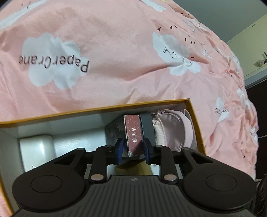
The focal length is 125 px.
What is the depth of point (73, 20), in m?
0.183
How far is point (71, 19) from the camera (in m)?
0.180
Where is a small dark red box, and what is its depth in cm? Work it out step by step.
Location: (133, 133)
Edge pixels: (131, 114), (137, 155)
Size in the image = √((137 - 131)² + (155 - 114)²) = 41 px
Real size ≈ 5.3 cm
Depth = focal length · real size / size in the image = 125 · 5.3 / 41 = 16.2 cm
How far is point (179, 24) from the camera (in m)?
0.442
